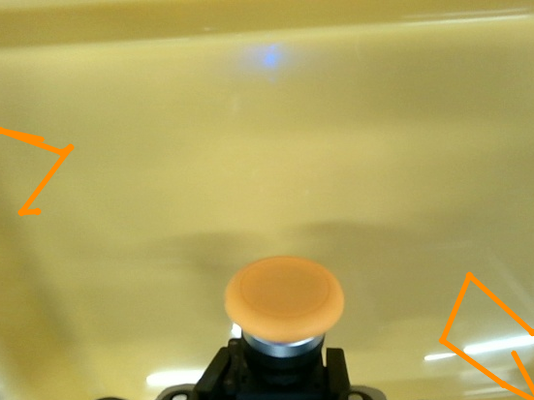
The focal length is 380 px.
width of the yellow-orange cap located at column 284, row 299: 4.0 centimeters.
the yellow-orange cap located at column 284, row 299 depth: 12.6 centimeters.
